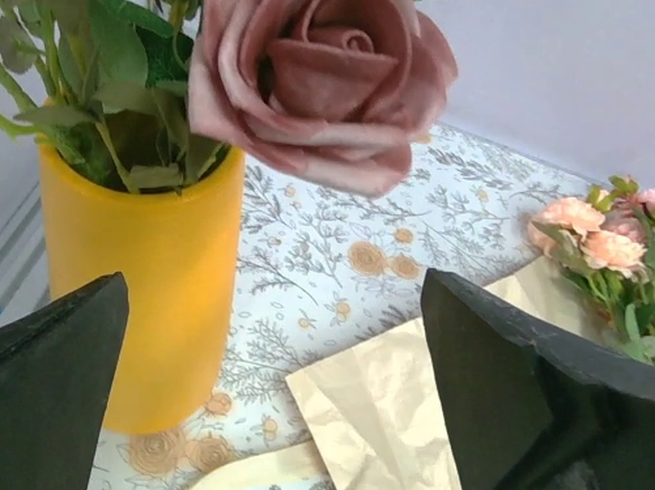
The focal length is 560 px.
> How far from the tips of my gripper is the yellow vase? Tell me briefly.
Looks like 10.2 cm.
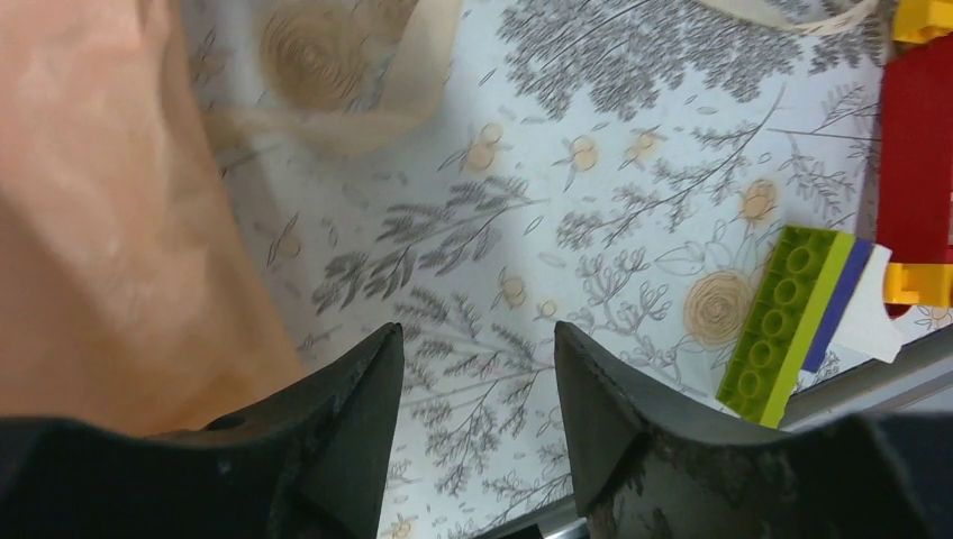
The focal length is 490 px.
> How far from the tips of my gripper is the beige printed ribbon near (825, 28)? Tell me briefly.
Looks like 22.2 cm.
